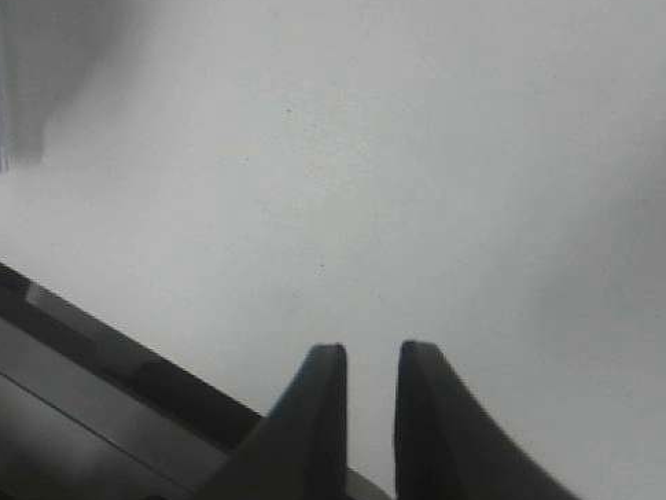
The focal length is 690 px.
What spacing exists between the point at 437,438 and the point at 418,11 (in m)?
0.21

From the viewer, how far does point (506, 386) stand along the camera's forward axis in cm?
27.2

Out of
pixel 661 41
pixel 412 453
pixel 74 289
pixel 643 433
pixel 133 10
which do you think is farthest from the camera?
pixel 74 289

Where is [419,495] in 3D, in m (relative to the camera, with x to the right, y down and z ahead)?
(0.012, 0.034, 0.097)

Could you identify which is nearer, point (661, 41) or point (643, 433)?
point (661, 41)

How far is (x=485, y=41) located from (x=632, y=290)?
10.8 centimetres

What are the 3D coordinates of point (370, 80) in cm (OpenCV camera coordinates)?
(1.5, -6.7, 26.8)

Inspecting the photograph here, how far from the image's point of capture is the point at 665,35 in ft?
0.78

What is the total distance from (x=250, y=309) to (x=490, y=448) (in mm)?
220

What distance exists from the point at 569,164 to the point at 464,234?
0.05m

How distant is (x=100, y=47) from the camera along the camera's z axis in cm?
29.8

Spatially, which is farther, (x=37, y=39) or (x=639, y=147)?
(x=37, y=39)

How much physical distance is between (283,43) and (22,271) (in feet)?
0.53

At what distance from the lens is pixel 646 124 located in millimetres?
243

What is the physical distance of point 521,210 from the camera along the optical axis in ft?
0.85

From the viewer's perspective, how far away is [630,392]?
0.26 meters

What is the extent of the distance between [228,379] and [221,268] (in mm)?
49

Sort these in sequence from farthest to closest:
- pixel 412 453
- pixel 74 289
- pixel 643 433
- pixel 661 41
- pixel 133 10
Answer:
1. pixel 74 289
2. pixel 133 10
3. pixel 643 433
4. pixel 661 41
5. pixel 412 453

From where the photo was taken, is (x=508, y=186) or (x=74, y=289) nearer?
(x=508, y=186)

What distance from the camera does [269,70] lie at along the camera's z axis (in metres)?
0.28

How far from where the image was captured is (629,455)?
26.3 cm

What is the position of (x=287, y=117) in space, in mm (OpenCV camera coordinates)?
(-19, -54, 280)

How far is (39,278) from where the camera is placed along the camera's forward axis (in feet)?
1.07
